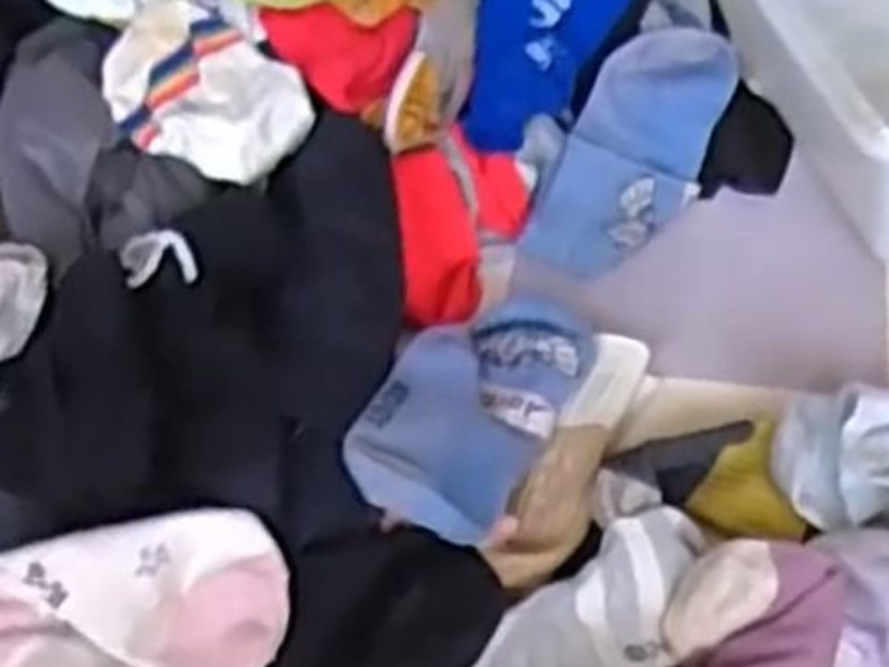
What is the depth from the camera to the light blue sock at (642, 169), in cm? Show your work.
Edges: (703, 30), (567, 277)
Physical size across the line of sight ≈ 15.1 cm
Apparent size = √((703 - 567)² + (277 - 30)²) = 282 px
Focal length ≈ 1420 px
Distance = focal length × physical size / apparent size = 1420 × 15.1 / 282 = 76.0 cm
